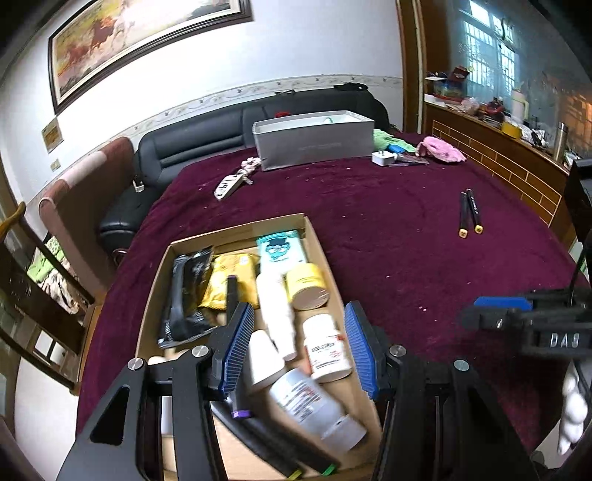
- How much extra depth does the grey open box @ (315, 144) have over the yellow jar @ (308, 284) (cm)? Answer in JSON.
- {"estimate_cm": 27.5}
- Could you estimate how far the shallow cardboard box @ (236, 229) is from the camera (cm)? Answer in JSON.
- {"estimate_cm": 29.6}
- How far away from the viewer does the key fob @ (229, 185) sit (cm)? Answer in JSON.
- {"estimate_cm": 44.9}
- Is the black sofa @ (192, 144) at a shallower depth than pixel (487, 312)? Answer in JSON.
- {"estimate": false}
- How far away from the viewer does the teal carton @ (282, 245) sit (cm)? Answer in JSON.
- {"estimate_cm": 28.2}
